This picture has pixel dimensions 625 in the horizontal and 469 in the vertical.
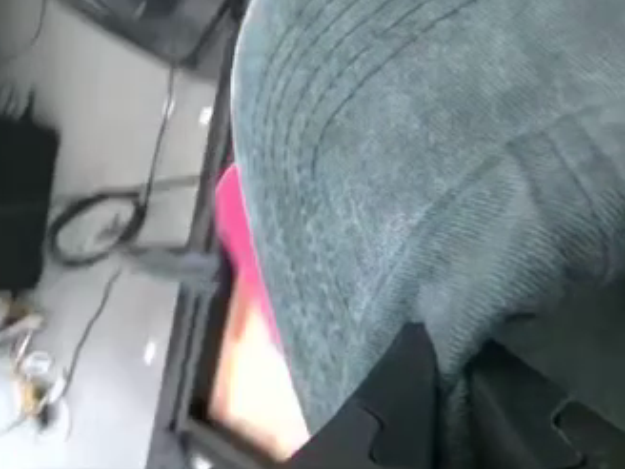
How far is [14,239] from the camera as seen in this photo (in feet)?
7.787

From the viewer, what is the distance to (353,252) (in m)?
0.116

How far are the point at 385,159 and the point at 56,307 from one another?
2.376 metres

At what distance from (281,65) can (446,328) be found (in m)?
0.070

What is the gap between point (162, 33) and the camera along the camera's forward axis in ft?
5.089

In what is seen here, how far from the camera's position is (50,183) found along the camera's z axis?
8.207 feet

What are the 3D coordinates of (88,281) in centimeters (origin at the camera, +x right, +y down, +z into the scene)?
(-74.0, 15.8, 216.6)

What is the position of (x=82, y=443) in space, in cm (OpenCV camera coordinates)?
(-76.5, 70.5, 216.1)

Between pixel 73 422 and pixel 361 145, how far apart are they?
2.345 m

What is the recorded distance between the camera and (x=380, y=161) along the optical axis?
114 mm

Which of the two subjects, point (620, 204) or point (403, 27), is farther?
point (403, 27)

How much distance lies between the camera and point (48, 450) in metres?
2.292

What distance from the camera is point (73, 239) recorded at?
2.256 m

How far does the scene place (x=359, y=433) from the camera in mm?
67

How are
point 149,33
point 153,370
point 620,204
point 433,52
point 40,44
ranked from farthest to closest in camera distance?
point 40,44
point 153,370
point 149,33
point 433,52
point 620,204

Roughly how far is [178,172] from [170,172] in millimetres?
40

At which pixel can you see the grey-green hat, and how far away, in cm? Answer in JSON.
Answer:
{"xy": [574, 187], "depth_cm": 9.1}

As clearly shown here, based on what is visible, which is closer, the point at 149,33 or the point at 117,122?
the point at 149,33
